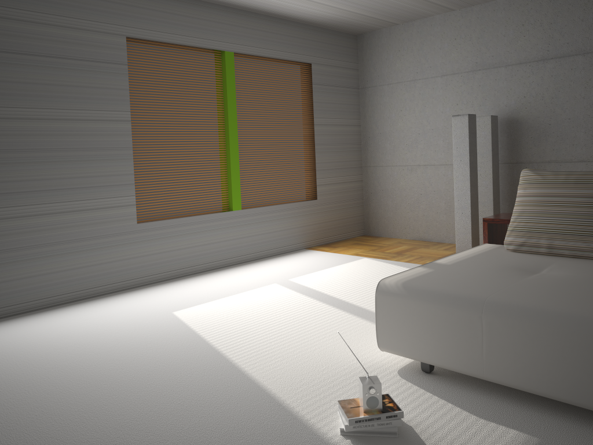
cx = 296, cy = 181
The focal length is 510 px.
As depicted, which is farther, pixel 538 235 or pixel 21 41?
pixel 21 41

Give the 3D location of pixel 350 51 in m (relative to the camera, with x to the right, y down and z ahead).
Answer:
(0.82, -2.00, 7.86)

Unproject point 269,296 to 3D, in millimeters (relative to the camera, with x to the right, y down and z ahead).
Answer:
(-252, 1073, 4785)

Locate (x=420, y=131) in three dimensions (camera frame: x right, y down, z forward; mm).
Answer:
(1767, -718, 7315)

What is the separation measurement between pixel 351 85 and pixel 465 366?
572 cm

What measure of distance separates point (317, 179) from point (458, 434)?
16.9 ft

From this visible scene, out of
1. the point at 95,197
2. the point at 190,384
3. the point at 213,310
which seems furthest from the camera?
the point at 95,197

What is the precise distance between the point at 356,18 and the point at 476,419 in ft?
18.6

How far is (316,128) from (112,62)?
3.08 meters

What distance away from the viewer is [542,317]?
243 centimetres

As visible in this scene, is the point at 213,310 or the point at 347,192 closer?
the point at 213,310

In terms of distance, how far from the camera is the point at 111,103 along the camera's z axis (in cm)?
514

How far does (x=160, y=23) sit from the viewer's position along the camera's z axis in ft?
18.2

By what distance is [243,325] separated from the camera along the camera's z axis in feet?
13.1

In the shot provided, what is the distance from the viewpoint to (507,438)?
2272 mm

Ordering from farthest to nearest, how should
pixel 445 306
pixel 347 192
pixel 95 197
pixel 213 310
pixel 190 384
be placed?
pixel 347 192, pixel 95 197, pixel 213 310, pixel 190 384, pixel 445 306

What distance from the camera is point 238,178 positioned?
6.30 metres

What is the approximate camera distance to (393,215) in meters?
7.73

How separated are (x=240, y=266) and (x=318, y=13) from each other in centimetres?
340

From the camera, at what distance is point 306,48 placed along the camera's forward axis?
7.17 m

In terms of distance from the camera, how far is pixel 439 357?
2812mm

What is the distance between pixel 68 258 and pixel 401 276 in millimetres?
3263
